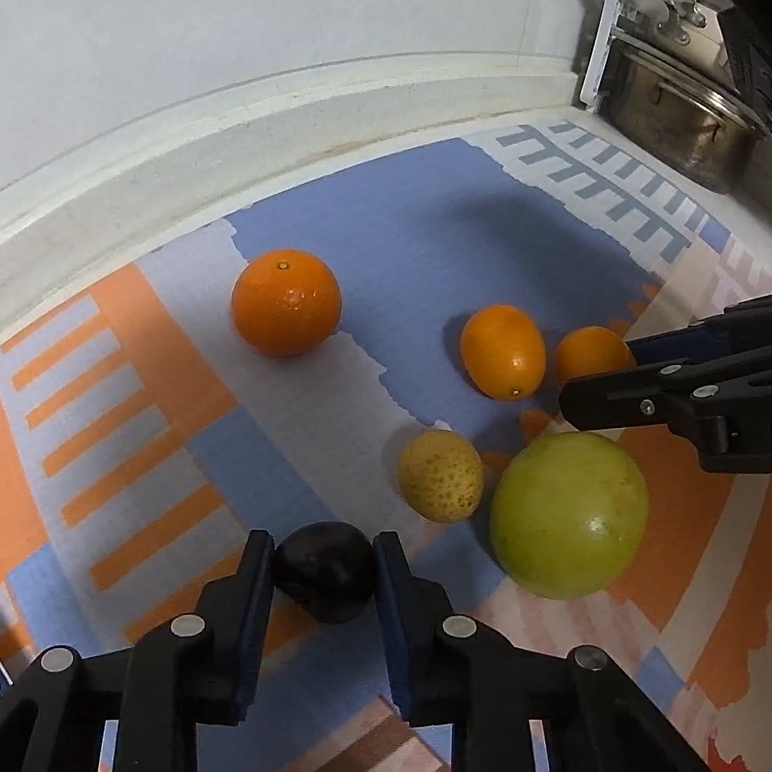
Do you know how wide the small brownish-yellow fruit near 441,467 is, in millimeters? Use a full sentence. -> The width of the small brownish-yellow fruit near 441,467 is 25 mm.
distance from camera to the small brownish-yellow fruit near 441,467, in millimeters? Use a full sentence. -> The estimated depth of the small brownish-yellow fruit near 441,467 from the camera is 119 mm.
